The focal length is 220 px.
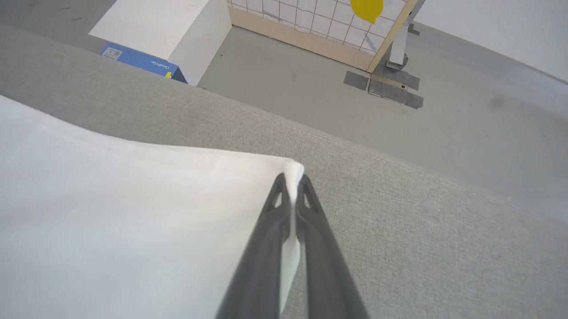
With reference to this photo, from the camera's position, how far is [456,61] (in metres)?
0.683

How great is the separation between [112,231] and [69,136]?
0.347ft

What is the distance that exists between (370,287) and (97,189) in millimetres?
239

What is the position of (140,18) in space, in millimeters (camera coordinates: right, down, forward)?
(-349, -340, 513)

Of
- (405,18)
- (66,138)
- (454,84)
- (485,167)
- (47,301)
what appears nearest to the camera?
(47,301)

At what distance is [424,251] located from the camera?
185 millimetres

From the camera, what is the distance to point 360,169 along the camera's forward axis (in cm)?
21.1

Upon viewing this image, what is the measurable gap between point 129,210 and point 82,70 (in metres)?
0.182

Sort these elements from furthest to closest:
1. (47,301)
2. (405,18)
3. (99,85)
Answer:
(405,18) > (99,85) > (47,301)

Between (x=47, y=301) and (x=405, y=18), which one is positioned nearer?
(x=47, y=301)

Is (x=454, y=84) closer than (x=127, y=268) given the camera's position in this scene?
No

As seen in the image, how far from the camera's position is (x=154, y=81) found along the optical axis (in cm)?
23.5

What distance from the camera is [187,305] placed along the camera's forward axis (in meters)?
0.153

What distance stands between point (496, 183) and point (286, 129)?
24.92 inches

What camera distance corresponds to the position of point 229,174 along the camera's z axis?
0.607ft

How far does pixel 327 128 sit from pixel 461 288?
44.2cm

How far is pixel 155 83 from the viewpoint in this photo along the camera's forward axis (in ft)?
0.767

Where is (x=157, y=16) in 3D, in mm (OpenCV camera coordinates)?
(-310, -348, 517)

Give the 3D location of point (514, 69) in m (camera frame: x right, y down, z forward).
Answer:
(0.743, -0.290, 0.672)

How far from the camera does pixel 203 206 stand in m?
0.176

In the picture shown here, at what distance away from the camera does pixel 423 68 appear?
66.1 cm

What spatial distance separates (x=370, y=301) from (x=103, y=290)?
200 millimetres

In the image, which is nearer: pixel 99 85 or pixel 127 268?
pixel 127 268
